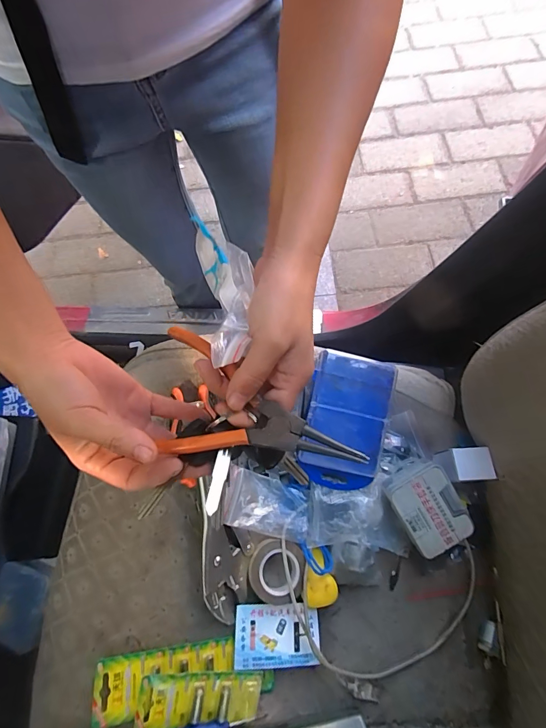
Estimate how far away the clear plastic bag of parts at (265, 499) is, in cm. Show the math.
Endpoints: (224, 495), (308, 515)
True span ≈ 9.7 cm
Span in the image = sqrt((308 - 224)^2 + (515 - 495)^2) = 86 px
Focal length ≈ 380 px
Depth = focal length * true span / span in the image = 380 * 9.7 / 86 = 42.9 cm
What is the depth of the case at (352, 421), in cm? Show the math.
Endpoints: (357, 358), (331, 489)
True span ≈ 15.3 cm
Span in the image = sqrt((357 - 331)^2 + (489 - 358)^2) = 134 px
Depth = focal length * true span / span in the image = 380 * 15.3 / 134 = 43.4 cm
